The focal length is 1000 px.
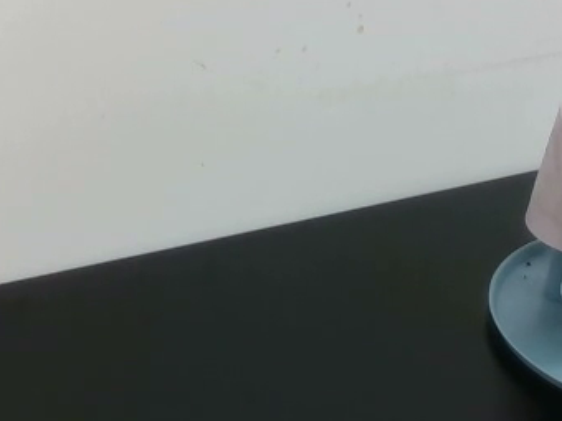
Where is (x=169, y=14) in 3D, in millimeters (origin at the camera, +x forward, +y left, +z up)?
(642, 70, 123)

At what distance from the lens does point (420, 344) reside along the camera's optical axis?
625 millimetres

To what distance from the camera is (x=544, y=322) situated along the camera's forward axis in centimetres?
64.6

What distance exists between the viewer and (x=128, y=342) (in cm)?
61.8

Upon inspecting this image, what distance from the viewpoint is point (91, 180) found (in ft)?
2.206

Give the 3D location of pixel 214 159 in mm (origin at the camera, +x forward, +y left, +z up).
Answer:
(706, 47, 36)

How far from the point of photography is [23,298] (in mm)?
655

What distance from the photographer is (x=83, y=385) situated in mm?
585

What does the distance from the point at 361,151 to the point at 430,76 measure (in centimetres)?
7.5

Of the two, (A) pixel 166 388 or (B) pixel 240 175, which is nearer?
(A) pixel 166 388

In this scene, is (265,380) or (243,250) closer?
(265,380)

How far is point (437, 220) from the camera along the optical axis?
0.751m

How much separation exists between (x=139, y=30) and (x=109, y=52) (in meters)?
0.023

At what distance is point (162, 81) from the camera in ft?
2.173

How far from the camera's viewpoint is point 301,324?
63.9 cm

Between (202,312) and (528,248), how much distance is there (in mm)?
235

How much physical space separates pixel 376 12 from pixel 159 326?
264 millimetres

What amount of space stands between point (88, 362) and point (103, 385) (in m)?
0.023

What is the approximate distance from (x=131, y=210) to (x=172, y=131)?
63 mm

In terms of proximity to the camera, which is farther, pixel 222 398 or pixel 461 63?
pixel 461 63

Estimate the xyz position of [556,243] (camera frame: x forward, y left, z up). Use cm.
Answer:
(62.1, -17.0, -2.1)
